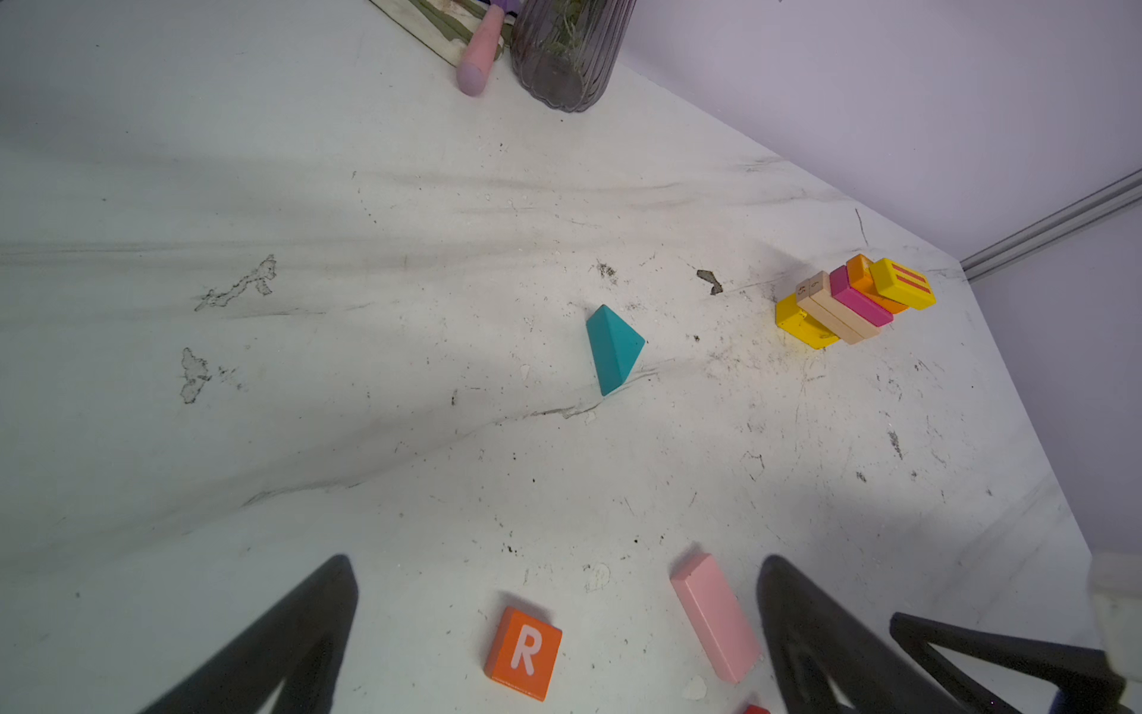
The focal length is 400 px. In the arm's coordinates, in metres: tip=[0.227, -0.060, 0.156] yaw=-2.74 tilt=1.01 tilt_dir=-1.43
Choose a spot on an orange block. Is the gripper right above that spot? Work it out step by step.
Orange block: at (525, 648)
Going straight down, the gripper lands at: (451, 583)
Offset right in the image ≈ 0.037 m
Offset up in the image ≈ -0.028 m
Image right, in the arm's axes = (cos(yaw), sin(yaw)) = (cos(-2.74), sin(-2.74)) = (-0.920, -0.391)
Image up, in the arm's axes = (-sin(yaw), cos(yaw)) = (0.391, -0.920)
Move = offset right × image right + offset up × image up = 0.037 × (-0.920, -0.391) + (-0.028) × (0.391, -0.920) = (-0.045, 0.011) m
New position = tip + move = (0.227, -0.060) + (-0.045, 0.011) = (0.182, -0.049) m
Length of the move = √((-0.045)² + 0.011²) = 0.046 m
Lined up (within 0.02 m)? 0.046 ≥ 0.02, so no
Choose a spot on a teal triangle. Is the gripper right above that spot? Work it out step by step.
Teal triangle: at (616, 343)
Going straight down, the gripper lands at: (451, 583)
Offset right in the image ≈ 0.093 m
Offset up in the image ≈ 0.138 m
Image right, in the arm's axes = (cos(yaw), sin(yaw)) = (cos(-2.74), sin(-2.74)) = (-0.920, -0.391)
Image up, in the arm's axes = (-sin(yaw), cos(yaw)) = (0.391, -0.920)
Move = offset right × image right + offset up × image up = 0.093 × (-0.920, -0.391) + 0.138 × (0.391, -0.920) = (-0.032, -0.163) m
New position = tip + move = (0.227, -0.060) + (-0.032, -0.163) = (0.195, -0.223) m
Length of the move = √((-0.032)² + (-0.163)²) = 0.166 m
Lined up (within 0.02 m)? 0.166 ≥ 0.02, so no
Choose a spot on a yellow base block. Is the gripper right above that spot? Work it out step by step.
Yellow base block: at (791, 318)
Going straight down, the gripper lands at: (451, 583)
Offset right in the image ≈ 0.307 m
Offset up in the image ≈ 0.215 m
Image right, in the arm's axes = (cos(yaw), sin(yaw)) = (cos(-2.74), sin(-2.74)) = (-0.920, -0.391)
Image up, in the arm's axes = (-sin(yaw), cos(yaw)) = (0.391, -0.920)
Move = offset right × image right + offset up × image up = 0.307 × (-0.920, -0.391) + 0.215 × (0.391, -0.920) = (-0.198, -0.318) m
New position = tip + move = (0.227, -0.060) + (-0.198, -0.318) = (0.029, -0.378) m
Length of the move = √((-0.198)² + (-0.318)²) = 0.375 m
Lined up (within 0.02 m)? 0.375 ≥ 0.02, so no
